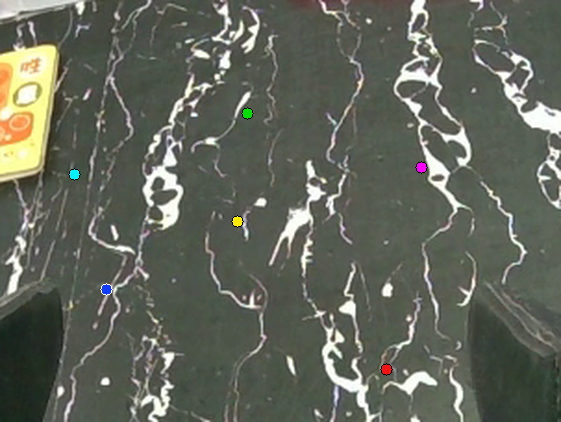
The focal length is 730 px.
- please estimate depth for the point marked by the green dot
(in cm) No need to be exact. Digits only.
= 44
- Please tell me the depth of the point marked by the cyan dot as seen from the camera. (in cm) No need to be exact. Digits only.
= 46
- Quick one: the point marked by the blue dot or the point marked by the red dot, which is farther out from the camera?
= point marked by the blue dot
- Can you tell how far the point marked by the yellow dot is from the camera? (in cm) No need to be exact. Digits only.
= 40
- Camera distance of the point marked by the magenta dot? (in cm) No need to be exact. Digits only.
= 38
